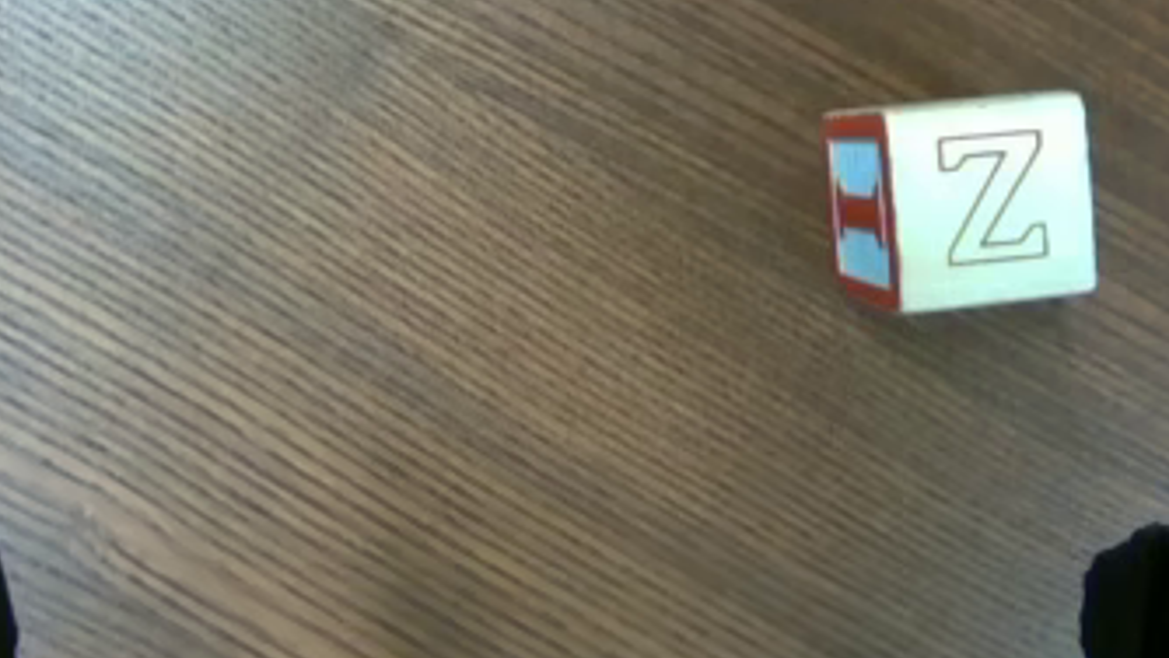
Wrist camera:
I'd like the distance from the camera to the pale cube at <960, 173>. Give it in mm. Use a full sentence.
The pale cube at <960, 173> lies at roughly 163mm from the camera.

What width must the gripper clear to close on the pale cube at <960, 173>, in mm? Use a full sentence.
The pale cube at <960, 173> is roughly 37mm across.

